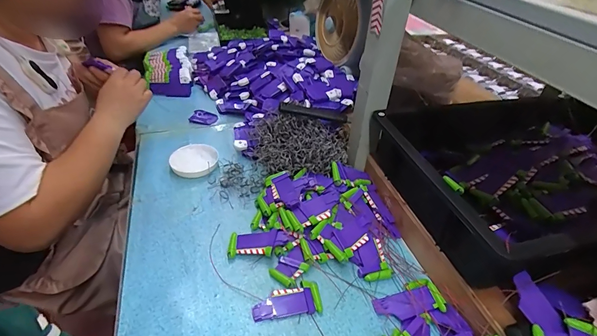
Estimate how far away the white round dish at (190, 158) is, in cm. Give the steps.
Edges: (168, 161), (218, 161)
Physical span ~ 9.9 cm
Span in the image = 218 - 168 = 50 px
Focal length ~ 340 px
Depth = focal length * physical span / span in the image = 340 * 9.9 / 50 = 67.3 cm
